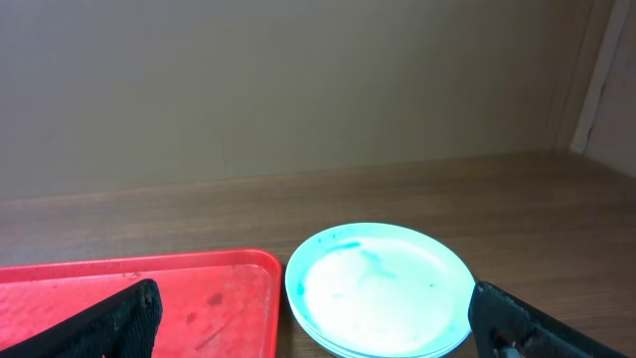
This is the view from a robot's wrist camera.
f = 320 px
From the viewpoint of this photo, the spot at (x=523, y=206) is 45.6 centimetres away.
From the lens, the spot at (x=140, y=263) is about 39.0 centimetres away.
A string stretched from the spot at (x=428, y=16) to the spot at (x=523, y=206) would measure 32.6 centimetres.
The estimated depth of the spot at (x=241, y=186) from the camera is 59.1 centimetres.
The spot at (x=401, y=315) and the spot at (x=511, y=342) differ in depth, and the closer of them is the spot at (x=511, y=342).
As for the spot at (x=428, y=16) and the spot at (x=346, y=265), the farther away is the spot at (x=428, y=16).
